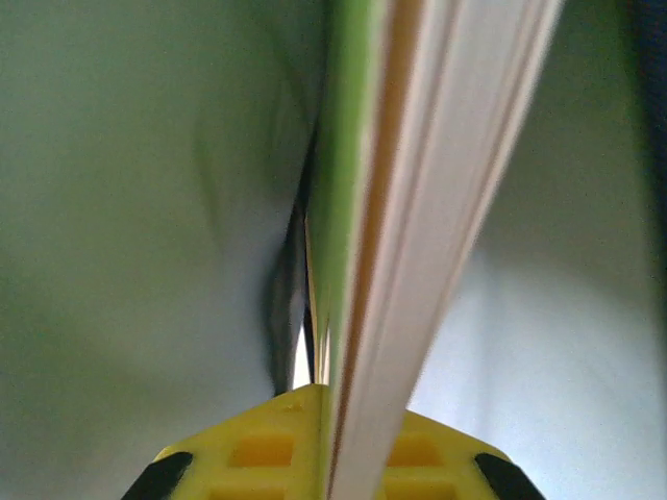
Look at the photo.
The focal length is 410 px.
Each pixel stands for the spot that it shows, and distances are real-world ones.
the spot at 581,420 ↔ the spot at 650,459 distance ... 1.0 inches
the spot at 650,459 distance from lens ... 5.9 inches
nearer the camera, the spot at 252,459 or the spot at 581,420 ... the spot at 252,459
